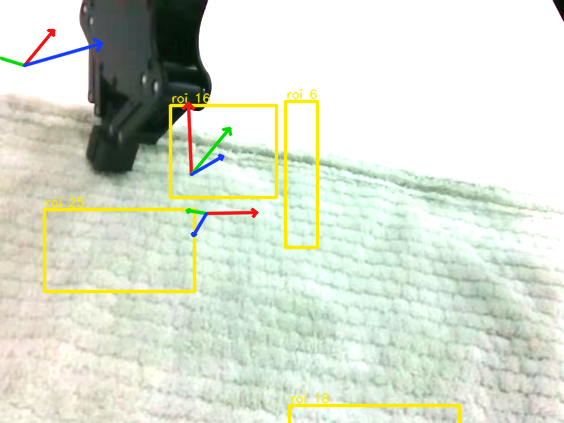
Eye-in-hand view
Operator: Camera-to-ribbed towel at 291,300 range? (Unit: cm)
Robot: 24.3 centimetres from the camera.
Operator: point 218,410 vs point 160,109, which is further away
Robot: Point 160,109, by depth.
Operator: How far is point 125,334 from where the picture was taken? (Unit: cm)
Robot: About 22.0 centimetres.
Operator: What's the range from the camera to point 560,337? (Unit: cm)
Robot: Point 560,337 sits about 24.9 centimetres away.
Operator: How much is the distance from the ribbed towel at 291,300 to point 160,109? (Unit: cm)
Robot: ~10.5 centimetres
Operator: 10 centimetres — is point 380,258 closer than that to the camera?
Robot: No
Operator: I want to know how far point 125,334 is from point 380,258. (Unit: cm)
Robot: Around 12.4 centimetres.
